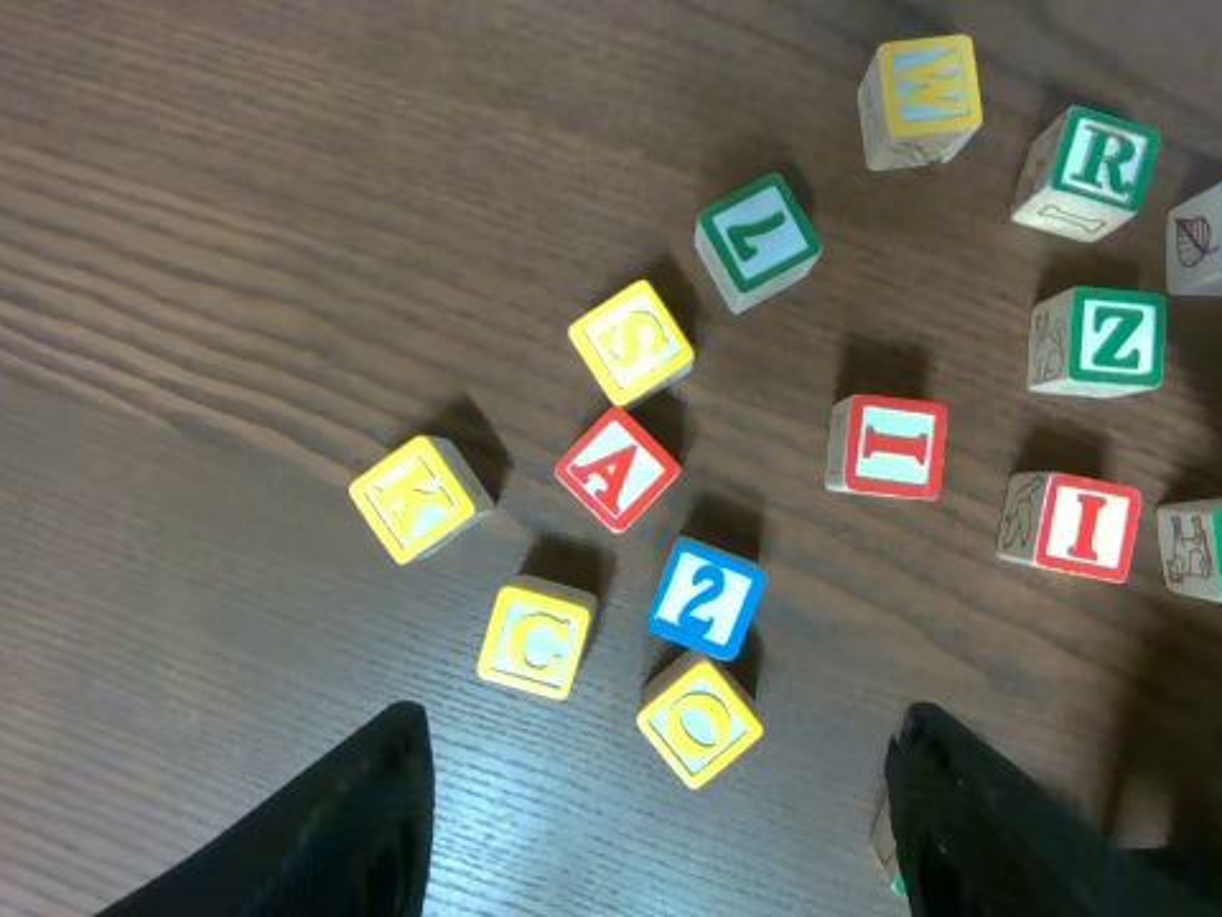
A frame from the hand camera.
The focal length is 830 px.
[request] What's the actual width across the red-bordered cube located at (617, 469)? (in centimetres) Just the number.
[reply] 2.9
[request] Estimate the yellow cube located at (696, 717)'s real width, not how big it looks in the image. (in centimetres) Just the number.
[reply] 3.1
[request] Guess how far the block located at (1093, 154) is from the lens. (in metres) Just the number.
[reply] 0.258
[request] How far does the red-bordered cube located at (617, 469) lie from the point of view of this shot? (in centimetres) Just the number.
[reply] 25.6
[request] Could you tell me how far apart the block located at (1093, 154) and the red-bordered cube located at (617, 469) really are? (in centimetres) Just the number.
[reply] 17.9
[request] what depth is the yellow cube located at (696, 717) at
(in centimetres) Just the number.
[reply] 25.4
